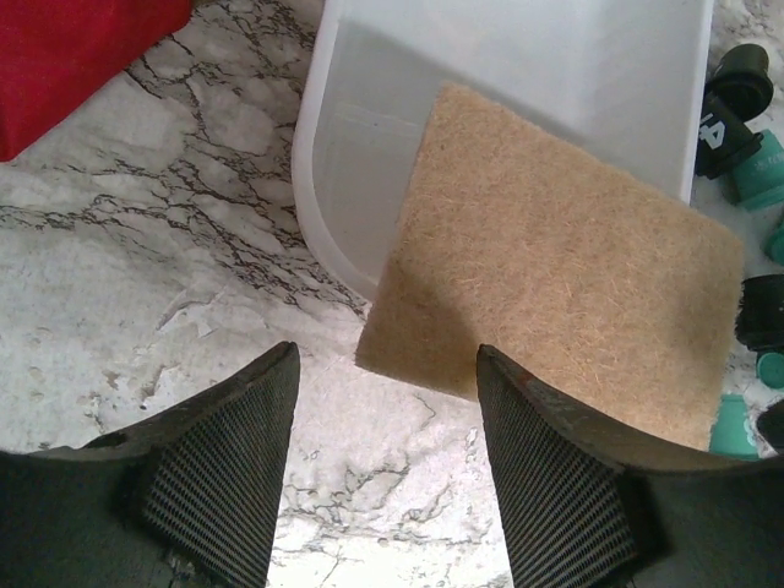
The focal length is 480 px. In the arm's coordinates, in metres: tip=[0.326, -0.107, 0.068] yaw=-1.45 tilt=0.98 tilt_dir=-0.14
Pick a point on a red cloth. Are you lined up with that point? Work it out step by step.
Red cloth: at (64, 48)
Going straight down, the gripper lands at: (371, 353)
Gap right in the image ≈ -0.093 m
Gap up in the image ≈ 0.098 m
Image right, in the arm's axes = (cos(yaw), sin(yaw)) = (cos(-1.45), sin(-1.45)) = (0.121, -0.993)
Image up, in the arm's axes = (-sin(yaw), cos(yaw)) = (0.993, 0.121)
Move = gap right × image right + gap up × image up = -0.093 × (0.121, -0.993) + 0.098 × (0.993, 0.121) = (0.086, 0.104) m
Target = tip + move = (0.326, -0.107) + (0.086, 0.104) = (0.412, -0.003) m
Distance to move = √(0.086² + 0.104²) = 0.135 m
Lined up (within 0.02 m)? 0.135 ≥ 0.02, so no
